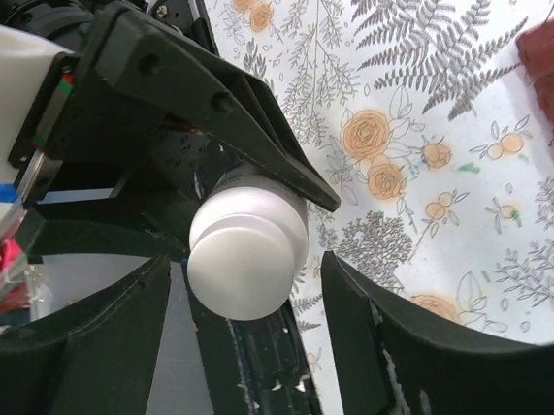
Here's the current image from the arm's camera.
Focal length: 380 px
How wide is the white cap from the gripper's point of view? No need to be exact.
=> 4cm
i need the depth for the white bottle at <247, 238>
No need to be exact.
=> It's 13cm away.
The white cap is how far from the camera? No need to be exact.
=> Maybe 13cm.
